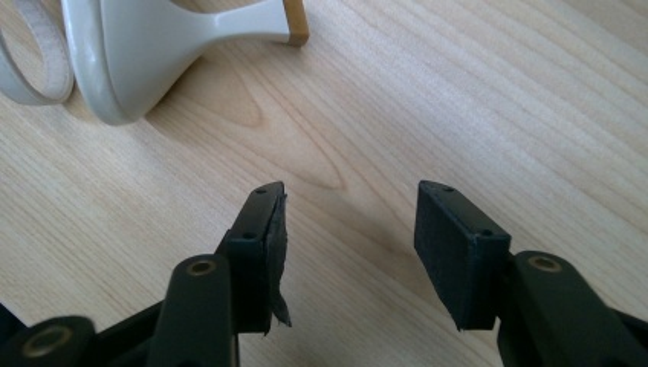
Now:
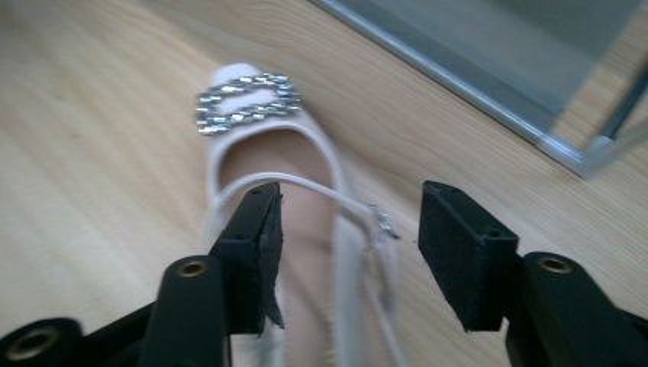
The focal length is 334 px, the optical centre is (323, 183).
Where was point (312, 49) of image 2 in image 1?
out of view
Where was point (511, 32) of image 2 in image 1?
out of view
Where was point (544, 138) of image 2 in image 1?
out of view
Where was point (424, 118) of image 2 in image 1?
out of view
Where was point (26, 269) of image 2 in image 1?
out of view
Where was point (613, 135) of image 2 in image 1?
out of view
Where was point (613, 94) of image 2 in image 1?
out of view
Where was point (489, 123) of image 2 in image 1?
out of view
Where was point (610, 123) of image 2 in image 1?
out of view
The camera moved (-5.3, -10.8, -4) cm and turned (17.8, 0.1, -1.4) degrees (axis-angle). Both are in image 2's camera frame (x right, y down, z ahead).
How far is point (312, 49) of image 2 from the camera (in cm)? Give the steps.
Match in image 1: out of view, so can't triangulate
Estimated depth ≈ 24.9 cm
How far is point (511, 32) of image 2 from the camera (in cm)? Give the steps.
Match in image 1: out of view, so can't triangulate
Estimated depth ≈ 24.6 cm
